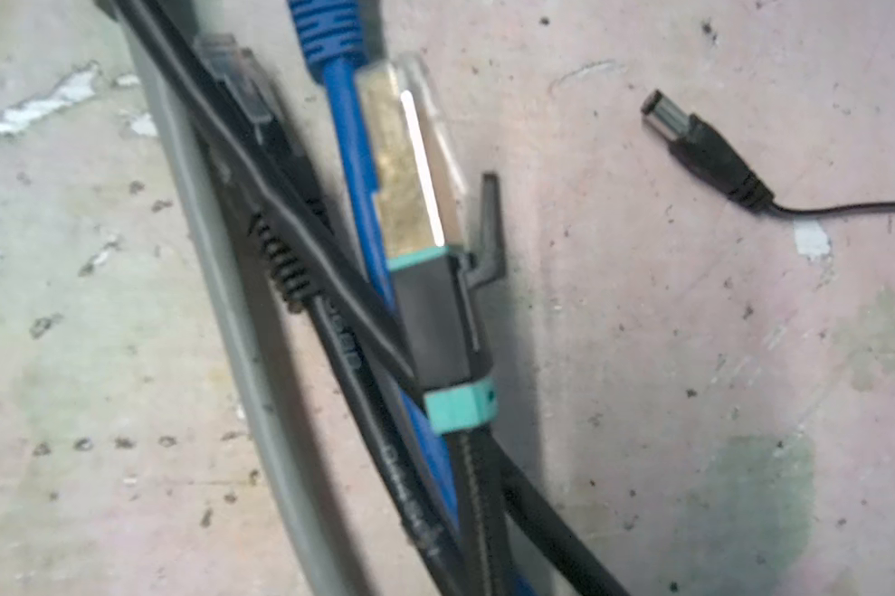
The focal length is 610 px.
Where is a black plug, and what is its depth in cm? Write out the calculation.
Position in the image: (699, 146)
Endpoints: (646, 99), (767, 211)
Size in the image = √((767 − 646)² + (211 − 99)²) = 165 px
True size ≈ 3.7 cm
Distance from the camera = focal length × true size / size in the image = 610 × 3.7 / 165 = 13.7 cm
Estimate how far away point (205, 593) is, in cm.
10.2
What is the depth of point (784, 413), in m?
0.139
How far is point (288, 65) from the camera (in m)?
0.112
